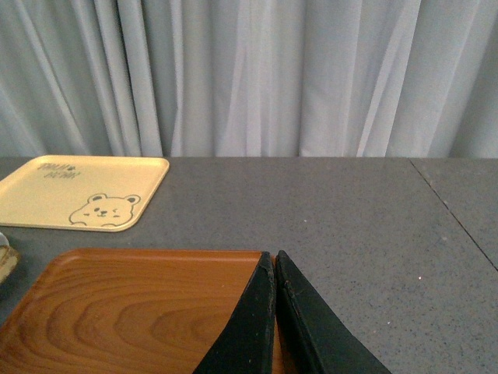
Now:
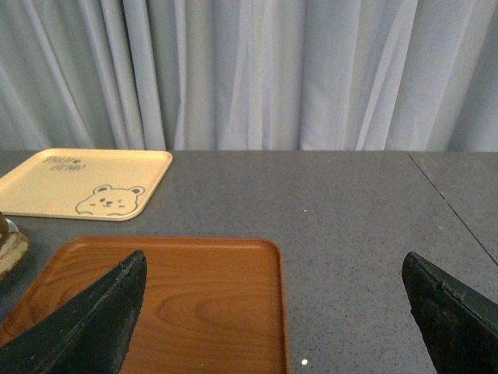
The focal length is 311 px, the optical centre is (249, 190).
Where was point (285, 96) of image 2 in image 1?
[285, 101]
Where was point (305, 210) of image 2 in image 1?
[305, 220]
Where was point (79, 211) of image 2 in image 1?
[73, 221]
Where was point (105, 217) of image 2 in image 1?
[99, 228]
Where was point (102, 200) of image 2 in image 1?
[96, 210]
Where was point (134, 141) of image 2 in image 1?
[130, 147]
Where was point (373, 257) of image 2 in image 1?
[376, 270]
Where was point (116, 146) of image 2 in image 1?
[112, 152]
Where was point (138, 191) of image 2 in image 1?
[133, 200]
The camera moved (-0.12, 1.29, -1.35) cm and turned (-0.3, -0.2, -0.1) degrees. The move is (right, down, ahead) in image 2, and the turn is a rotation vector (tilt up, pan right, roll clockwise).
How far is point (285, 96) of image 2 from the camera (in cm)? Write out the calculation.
In image 1: (285, 101)
Lens distortion: small
Without the rotation = (285, 101) rotated by (0.3, 0.2, 0.1) degrees = (286, 99)
Disparity in y = 99 - 96 = 3 px, too small to triangulate
Depth ~ 64.0 cm
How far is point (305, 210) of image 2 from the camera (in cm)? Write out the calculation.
In image 1: (305, 220)
Lens distortion: small
Without the rotation = (305, 220) rotated by (0.3, 0.2, 0.1) degrees = (306, 218)
Disparity in y = 218 - 210 = 8 px, too small to triangulate
Depth ~ 50.8 cm
